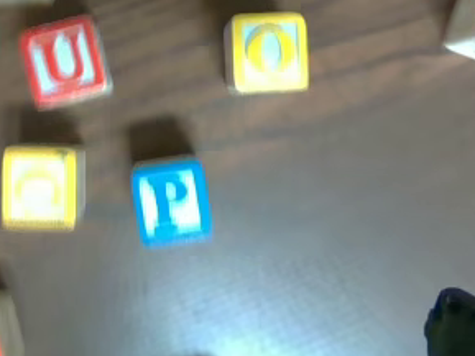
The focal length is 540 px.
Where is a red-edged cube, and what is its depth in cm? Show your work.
Position in the image: (63, 54)
Edge pixels: (55, 24), (75, 100)
Apparent span = √((75 − 55)² + (100 − 24)²) = 79 px
True span ≈ 3.1 cm
Distance from the camera = focal length × true span ÷ apparent span = 540 × 3.1 ÷ 79 = 21.2 cm
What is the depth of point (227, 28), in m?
0.225
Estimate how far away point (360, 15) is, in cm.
24.5
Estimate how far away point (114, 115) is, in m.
0.247
